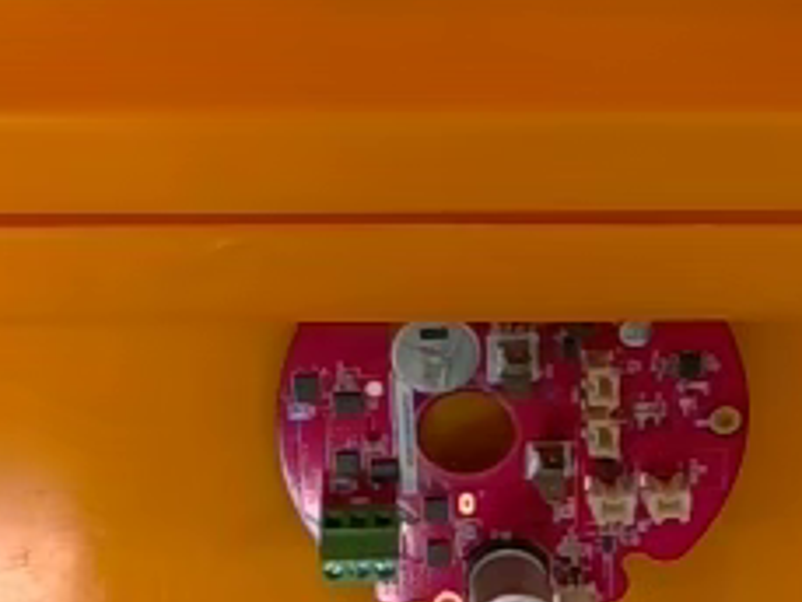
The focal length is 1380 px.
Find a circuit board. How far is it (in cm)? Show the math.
Location: (397, 460)
Edge pixels: (285, 474), (737, 474)
Size in the image = 737 - 285 = 452 px
Real size ≈ 8.9 cm
Depth = focal length · real size / size in the image = 1380 · 8.9 / 452 = 27.2 cm
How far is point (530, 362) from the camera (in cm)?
26.5
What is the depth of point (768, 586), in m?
0.30
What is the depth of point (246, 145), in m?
0.19
